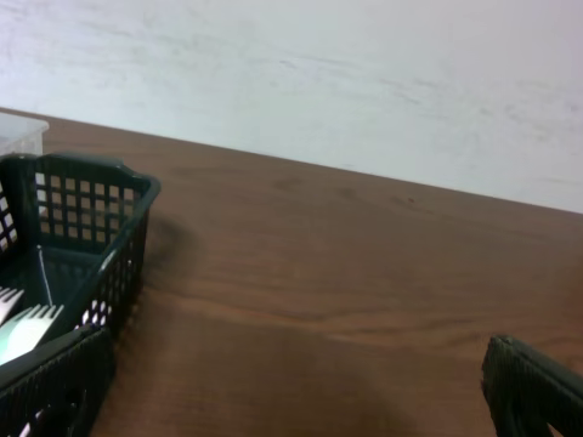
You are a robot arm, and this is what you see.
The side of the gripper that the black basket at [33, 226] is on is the left.
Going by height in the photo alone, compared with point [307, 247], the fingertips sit lower.
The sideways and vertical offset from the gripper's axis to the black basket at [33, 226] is 22.2 cm left and 7.3 cm down.
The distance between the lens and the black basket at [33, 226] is 33.0 cm.
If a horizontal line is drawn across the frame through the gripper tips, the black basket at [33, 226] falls above it.
